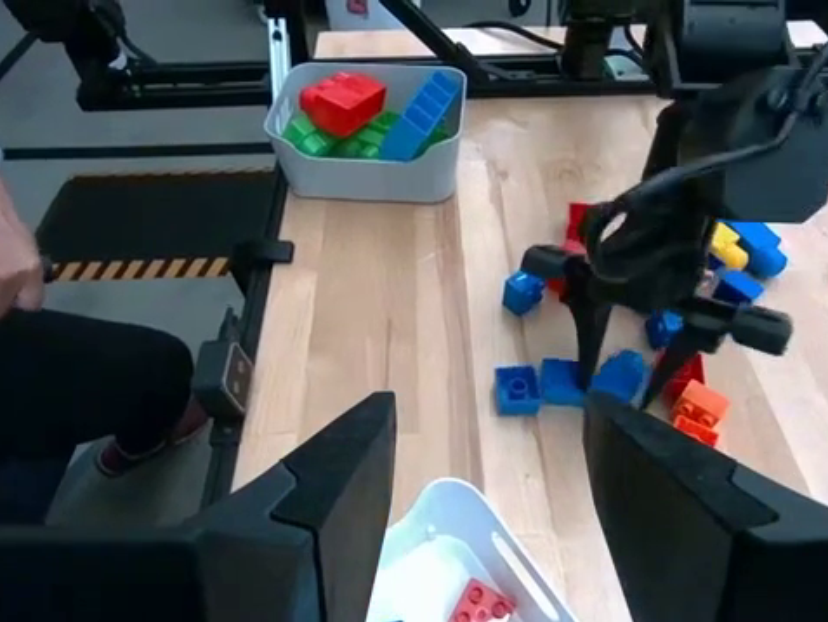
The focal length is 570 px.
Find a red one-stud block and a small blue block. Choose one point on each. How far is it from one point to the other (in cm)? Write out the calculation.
Red one-stud block: pixel (342, 98), depth ≈ 56.7 cm
Small blue block: pixel (740, 289), depth ≈ 48.2 cm
Gap in the image plane ≈ 40.7 cm
Depth gap = 56.7 − 48.2 = 8.5 cm
Distance = √(gap in the image plane² + depth gap²) = √(40.7² + 8.5²) = 41.6 cm
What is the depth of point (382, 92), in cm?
60.2
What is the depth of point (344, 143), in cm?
58.8
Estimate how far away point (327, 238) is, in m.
0.569
